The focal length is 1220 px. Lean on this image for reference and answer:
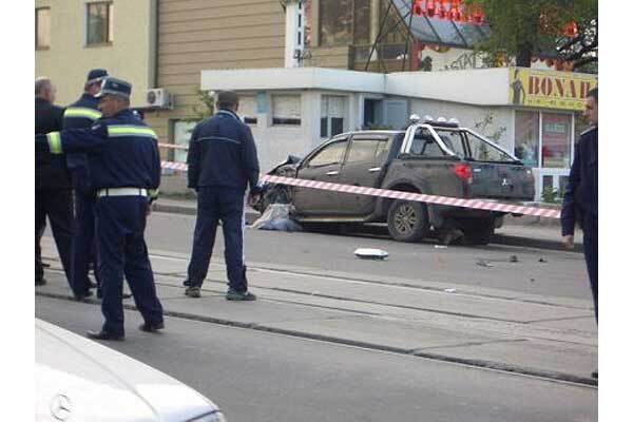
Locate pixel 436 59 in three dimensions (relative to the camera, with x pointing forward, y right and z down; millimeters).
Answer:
(30344, 2972, -3757)

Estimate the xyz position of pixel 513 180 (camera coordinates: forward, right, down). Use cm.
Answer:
(1900, 306, -47)

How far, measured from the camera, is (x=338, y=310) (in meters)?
11.0

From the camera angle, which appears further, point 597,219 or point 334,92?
point 334,92

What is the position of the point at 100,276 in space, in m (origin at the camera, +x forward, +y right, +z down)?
(9.23, -1.63, 0.50)

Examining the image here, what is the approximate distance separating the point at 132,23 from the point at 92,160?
27112 millimetres

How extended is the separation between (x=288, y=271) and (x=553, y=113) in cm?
1349

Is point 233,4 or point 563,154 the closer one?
point 563,154

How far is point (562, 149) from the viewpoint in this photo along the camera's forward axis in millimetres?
26672

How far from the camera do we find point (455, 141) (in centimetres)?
1978

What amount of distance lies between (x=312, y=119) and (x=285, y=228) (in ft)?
22.9

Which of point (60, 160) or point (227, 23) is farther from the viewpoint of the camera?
point (227, 23)

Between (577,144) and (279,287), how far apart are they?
5187 mm

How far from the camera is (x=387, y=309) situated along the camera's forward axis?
1125 cm

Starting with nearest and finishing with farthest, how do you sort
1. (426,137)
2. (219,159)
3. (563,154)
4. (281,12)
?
(219,159), (426,137), (563,154), (281,12)

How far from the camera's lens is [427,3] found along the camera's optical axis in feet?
97.6

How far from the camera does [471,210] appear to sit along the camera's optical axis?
18.5m

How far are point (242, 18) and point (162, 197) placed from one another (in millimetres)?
5987

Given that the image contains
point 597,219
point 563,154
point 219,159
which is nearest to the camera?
point 597,219

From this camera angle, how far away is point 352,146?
19.9m

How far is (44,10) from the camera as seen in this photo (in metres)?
38.0

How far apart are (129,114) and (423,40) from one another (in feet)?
70.3

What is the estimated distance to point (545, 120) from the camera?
86.1ft
